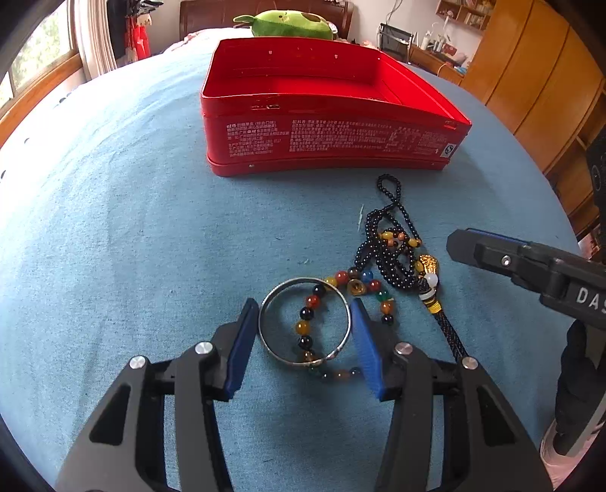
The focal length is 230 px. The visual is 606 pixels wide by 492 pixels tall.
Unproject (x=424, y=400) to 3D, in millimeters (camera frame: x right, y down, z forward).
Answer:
(35, 44, 51)

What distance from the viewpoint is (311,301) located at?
128 mm

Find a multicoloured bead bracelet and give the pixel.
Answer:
(380, 293)

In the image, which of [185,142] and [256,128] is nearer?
[256,128]

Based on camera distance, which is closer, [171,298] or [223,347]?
[223,347]

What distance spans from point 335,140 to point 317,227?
6.9 centimetres

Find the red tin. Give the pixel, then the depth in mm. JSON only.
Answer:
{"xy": [325, 139], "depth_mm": 159}

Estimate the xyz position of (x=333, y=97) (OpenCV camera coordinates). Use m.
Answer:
(0.019, -0.098, 0.127)

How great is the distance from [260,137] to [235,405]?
165mm

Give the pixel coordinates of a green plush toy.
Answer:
(291, 22)

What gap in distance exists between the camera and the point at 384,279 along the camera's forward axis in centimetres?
14.4

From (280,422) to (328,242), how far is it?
0.374 feet

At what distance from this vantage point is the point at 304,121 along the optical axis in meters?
0.141

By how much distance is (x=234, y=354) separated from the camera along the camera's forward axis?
0.077 metres

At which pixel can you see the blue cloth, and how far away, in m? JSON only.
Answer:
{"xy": [113, 189], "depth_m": 0.146}

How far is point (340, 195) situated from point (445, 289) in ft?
0.353

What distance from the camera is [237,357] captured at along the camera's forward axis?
0.079m

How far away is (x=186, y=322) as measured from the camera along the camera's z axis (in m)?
0.113

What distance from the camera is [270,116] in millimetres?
132

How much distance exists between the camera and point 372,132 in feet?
0.525

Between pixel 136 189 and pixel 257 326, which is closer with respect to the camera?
pixel 257 326

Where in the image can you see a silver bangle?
(264, 302)
